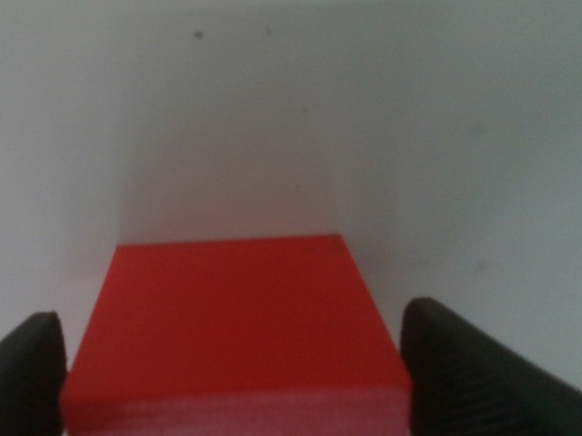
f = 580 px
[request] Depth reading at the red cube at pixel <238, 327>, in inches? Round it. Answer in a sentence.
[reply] The estimated depth of the red cube at pixel <238, 327> from the camera is 4 inches.
